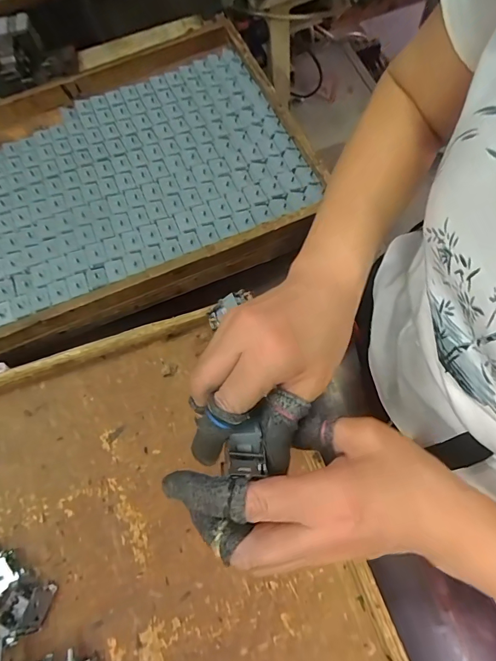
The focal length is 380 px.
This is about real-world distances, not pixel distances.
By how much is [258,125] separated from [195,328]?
11.57 inches

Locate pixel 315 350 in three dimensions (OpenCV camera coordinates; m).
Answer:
(0.041, 0.012, 0.231)

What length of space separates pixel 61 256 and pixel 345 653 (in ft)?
1.665

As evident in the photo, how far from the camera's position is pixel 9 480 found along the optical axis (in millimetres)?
392

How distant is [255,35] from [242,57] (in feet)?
0.777

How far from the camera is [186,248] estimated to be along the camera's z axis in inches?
17.84

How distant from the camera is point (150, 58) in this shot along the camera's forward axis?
0.586 m

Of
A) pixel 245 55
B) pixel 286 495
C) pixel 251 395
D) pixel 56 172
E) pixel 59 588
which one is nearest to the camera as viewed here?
pixel 286 495

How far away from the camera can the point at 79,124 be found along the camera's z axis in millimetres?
530

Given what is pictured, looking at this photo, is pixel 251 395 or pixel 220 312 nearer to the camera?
pixel 251 395

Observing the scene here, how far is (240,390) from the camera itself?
0.223m

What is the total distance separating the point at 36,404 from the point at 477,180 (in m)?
0.453

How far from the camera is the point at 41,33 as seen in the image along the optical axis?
2.592 feet

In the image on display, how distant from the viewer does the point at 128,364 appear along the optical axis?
45.1 cm

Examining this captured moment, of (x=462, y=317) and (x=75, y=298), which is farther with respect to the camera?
(x=75, y=298)

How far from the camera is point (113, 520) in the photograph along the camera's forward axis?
1.258ft

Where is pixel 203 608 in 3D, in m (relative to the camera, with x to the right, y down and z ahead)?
(-0.042, 0.263, 0.357)

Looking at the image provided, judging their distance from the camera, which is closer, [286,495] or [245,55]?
[286,495]

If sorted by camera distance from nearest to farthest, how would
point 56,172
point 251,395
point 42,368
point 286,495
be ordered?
1. point 286,495
2. point 251,395
3. point 42,368
4. point 56,172

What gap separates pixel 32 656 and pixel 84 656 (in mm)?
47

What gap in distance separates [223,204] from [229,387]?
1.028 ft

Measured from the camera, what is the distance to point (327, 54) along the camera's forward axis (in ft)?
3.841

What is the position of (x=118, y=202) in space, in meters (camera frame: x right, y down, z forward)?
(-0.165, -0.162, 0.482)
